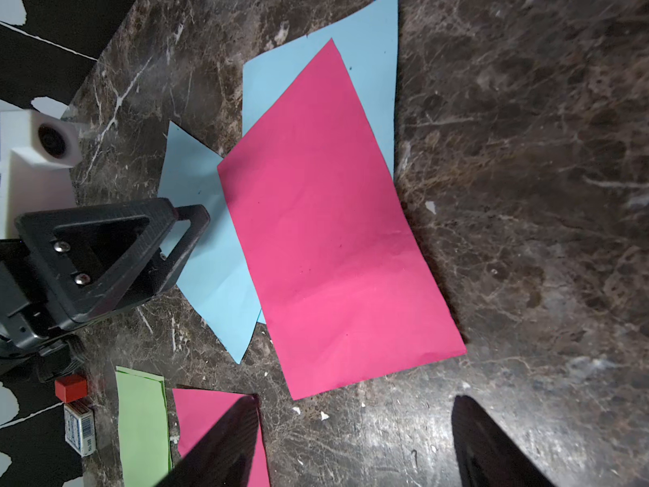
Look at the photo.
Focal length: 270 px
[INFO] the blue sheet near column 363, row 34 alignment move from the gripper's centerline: 0.2 in to the right; 4.9 in up
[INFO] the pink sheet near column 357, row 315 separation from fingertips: 3.6 in
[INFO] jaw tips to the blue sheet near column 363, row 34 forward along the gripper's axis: 6.0 in
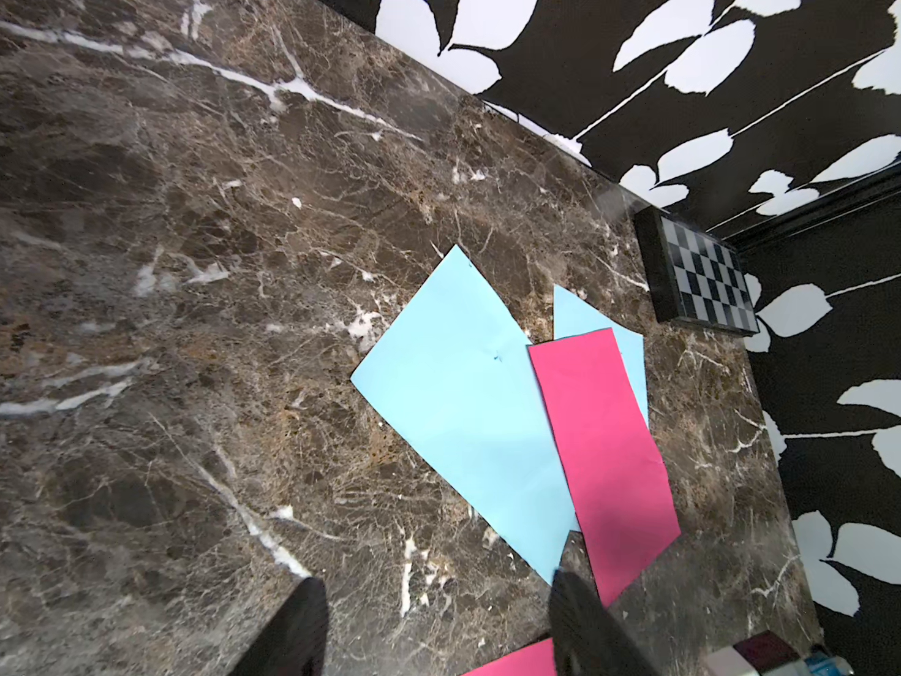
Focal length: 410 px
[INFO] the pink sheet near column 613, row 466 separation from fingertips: 13.3 in
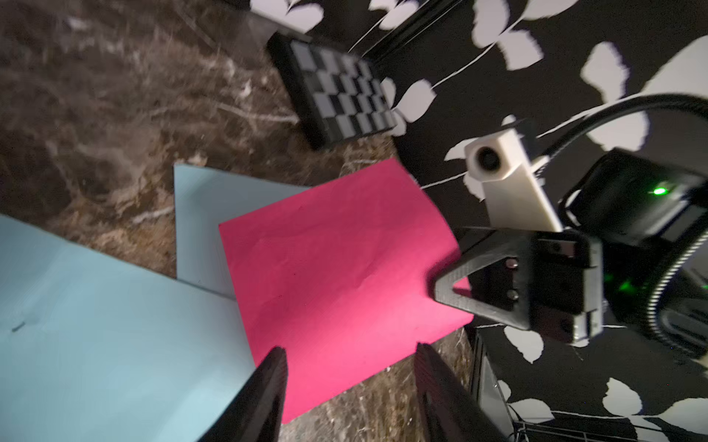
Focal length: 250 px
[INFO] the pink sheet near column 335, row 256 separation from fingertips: 2.6 in
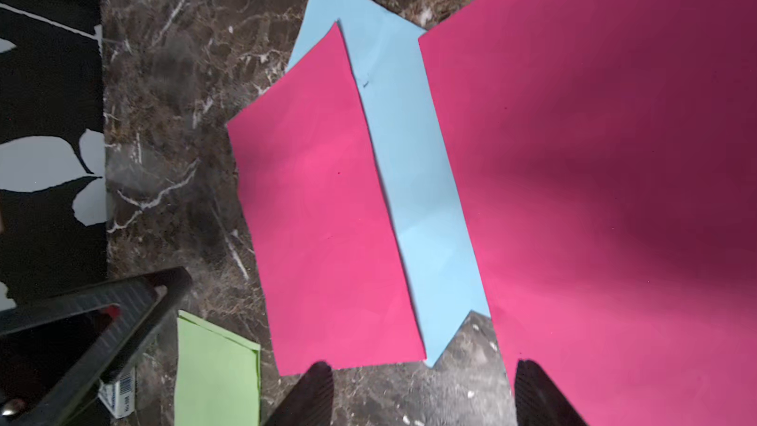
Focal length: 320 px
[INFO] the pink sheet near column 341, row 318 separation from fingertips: 5.4 in
